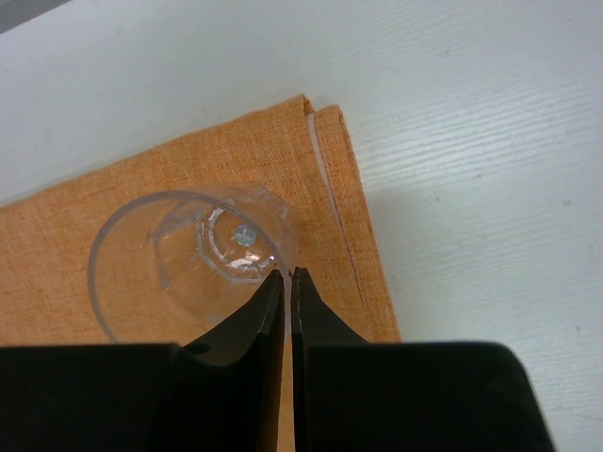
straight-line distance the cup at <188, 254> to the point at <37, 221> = 12 centimeters
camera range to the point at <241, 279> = 23 centimeters
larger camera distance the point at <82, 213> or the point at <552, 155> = the point at <82, 213>
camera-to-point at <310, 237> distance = 22 centimeters
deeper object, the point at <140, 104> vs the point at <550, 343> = the point at <140, 104>
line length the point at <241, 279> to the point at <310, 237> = 5 centimeters
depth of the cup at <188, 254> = 23 centimeters
